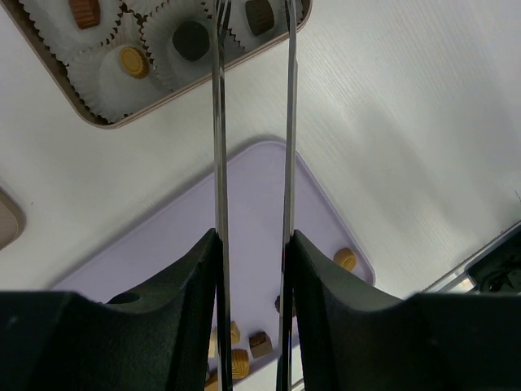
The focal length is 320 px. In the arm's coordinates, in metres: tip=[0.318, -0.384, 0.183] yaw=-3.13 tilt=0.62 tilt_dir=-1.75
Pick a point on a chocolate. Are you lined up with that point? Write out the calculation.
Chocolate: at (190, 38)
Going straight down, the gripper lands at: (233, 171)
Error right in the picture ≈ -0.033 m
Error up in the picture ≈ 0.111 m
Picture right, in the arm's axes = (cos(yaw), sin(yaw)) = (cos(-3.13), sin(-3.13)) = (-1.000, -0.012)
Picture up, in the arm's axes = (-sin(yaw), cos(yaw)) = (0.012, -1.000)
Move = error right · picture right + error up · picture up = -0.033 · (-1.000, -0.012) + 0.111 · (0.012, -1.000) = (0.034, -0.111) m
New position = tip + move = (0.318, -0.384) + (0.034, -0.111) = (0.352, -0.495) m
Length of the move = √(0.034² + (-0.111)²) = 0.116 m
Lined up (within 0.02 m)? 0.116 ≥ 0.02, so no
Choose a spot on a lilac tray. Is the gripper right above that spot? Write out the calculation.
Lilac tray: at (165, 236)
Going straight down, the gripper lands at: (233, 171)
Error right in the picture ≈ -0.067 m
Error up in the picture ≈ -0.064 m
Picture right, in the arm's axes = (cos(yaw), sin(yaw)) = (cos(-3.13), sin(-3.13)) = (-1.000, -0.012)
Picture up, in the arm's axes = (-sin(yaw), cos(yaw)) = (0.012, -1.000)
Move = error right · picture right + error up · picture up = -0.067 · (-1.000, -0.012) + (-0.064) · (0.012, -1.000) = (0.066, 0.065) m
New position = tip + move = (0.318, -0.384) + (0.066, 0.065) = (0.384, -0.319) m
Length of the move = √(0.066² + 0.065²) = 0.093 m
Lined up (within 0.02 m)? 0.093 ≥ 0.02, so no
